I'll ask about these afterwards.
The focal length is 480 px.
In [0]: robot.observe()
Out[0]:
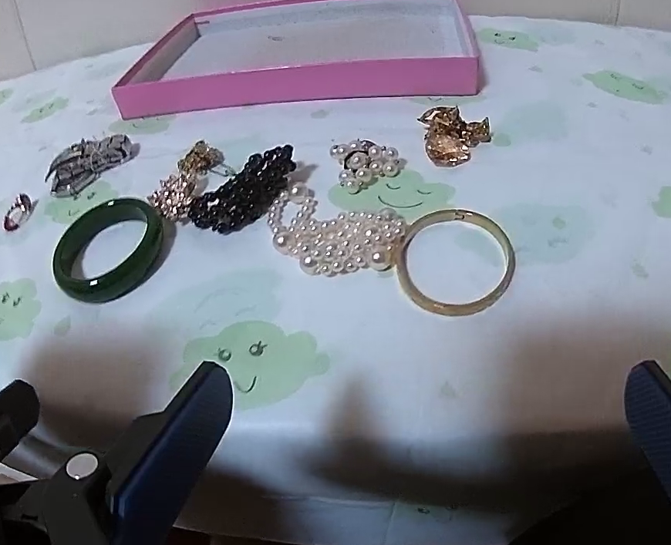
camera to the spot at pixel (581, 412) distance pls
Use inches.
Approximately 6.1in.

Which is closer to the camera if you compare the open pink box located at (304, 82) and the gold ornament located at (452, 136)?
The gold ornament.

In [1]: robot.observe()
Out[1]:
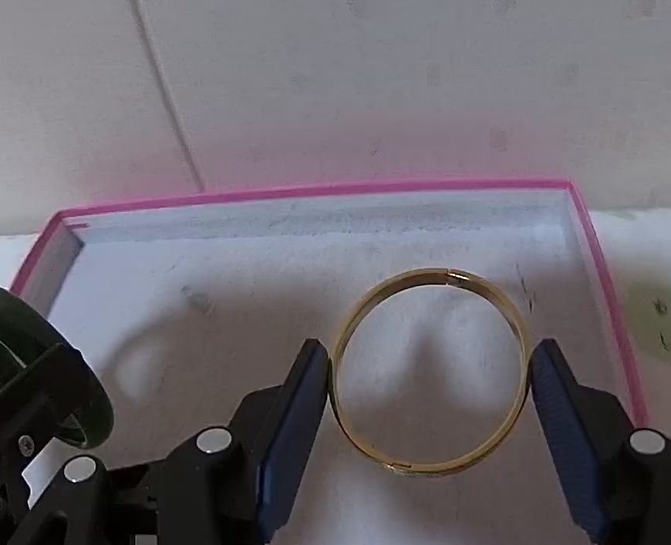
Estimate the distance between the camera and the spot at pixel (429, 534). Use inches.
Approximately 5.7in.

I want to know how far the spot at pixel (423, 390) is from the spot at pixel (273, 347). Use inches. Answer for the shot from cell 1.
Approximately 2.7in.

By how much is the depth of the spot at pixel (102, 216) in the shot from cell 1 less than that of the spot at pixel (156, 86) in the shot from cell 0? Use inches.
3.3in.

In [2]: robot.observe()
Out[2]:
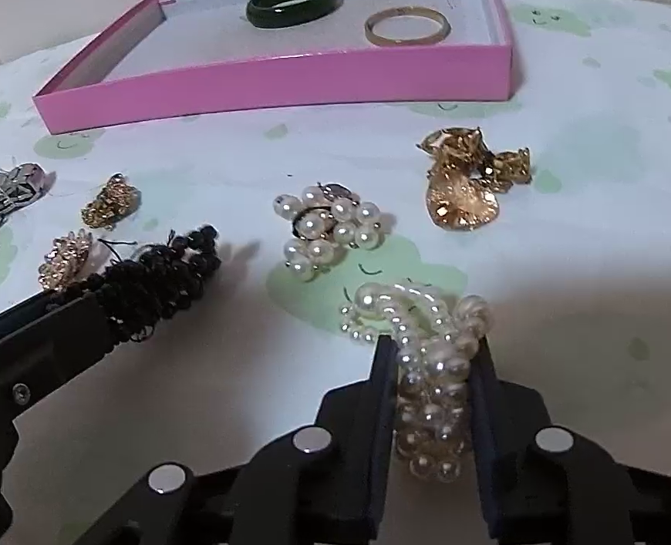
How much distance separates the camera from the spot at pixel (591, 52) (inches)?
Approximately 9.2in.

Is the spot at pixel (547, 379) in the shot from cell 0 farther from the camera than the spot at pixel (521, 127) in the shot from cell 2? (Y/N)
N.

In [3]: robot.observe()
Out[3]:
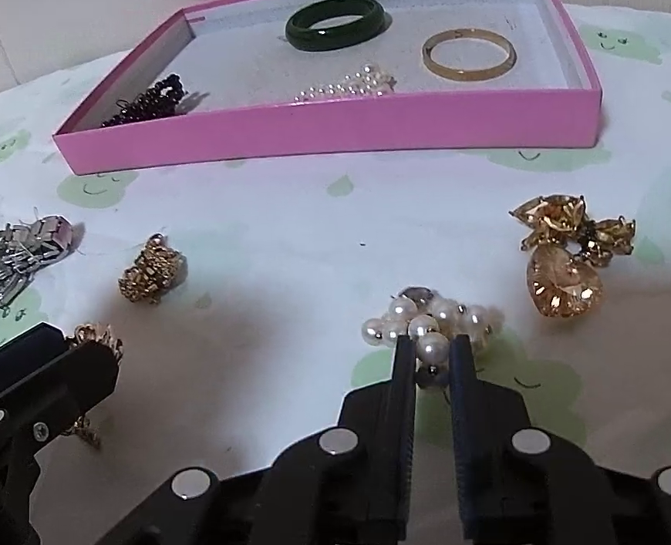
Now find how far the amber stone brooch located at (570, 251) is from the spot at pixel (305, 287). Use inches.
Approximately 3.7in.

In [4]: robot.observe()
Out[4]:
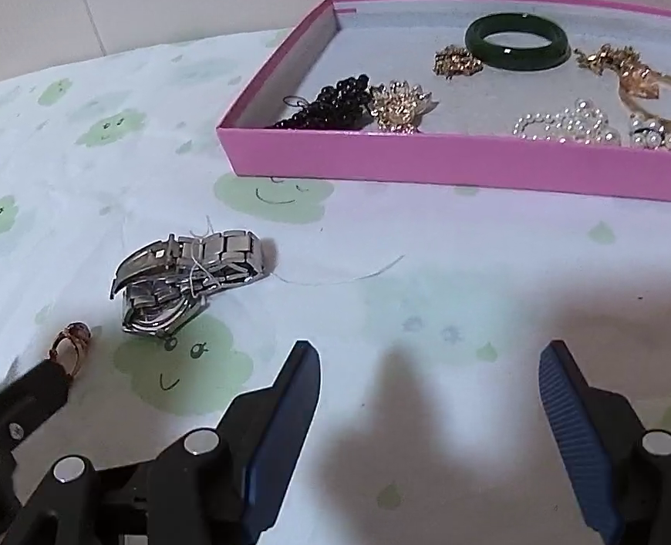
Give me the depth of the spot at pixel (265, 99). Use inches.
Approximately 10.4in.

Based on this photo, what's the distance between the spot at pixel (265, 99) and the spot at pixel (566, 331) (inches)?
Approximately 8.2in.

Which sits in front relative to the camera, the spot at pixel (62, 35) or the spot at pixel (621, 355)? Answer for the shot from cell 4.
The spot at pixel (621, 355).

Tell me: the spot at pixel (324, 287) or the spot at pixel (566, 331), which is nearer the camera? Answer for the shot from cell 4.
The spot at pixel (566, 331).

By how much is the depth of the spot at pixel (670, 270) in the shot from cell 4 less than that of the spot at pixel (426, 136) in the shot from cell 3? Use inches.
1.6in.

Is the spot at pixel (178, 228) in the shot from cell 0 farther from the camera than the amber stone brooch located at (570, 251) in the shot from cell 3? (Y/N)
Y.

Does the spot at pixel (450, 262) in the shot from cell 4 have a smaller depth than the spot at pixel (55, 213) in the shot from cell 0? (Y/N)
Y.

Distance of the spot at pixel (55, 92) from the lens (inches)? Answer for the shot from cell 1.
Approximately 8.6in.

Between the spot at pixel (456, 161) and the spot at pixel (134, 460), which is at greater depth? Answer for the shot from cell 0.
The spot at pixel (456, 161).

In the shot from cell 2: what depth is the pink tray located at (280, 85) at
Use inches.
Approximately 8.8in.

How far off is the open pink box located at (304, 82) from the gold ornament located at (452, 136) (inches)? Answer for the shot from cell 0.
Approximately 4.8in.

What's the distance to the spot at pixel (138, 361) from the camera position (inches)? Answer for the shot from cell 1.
Approximately 8.5in.

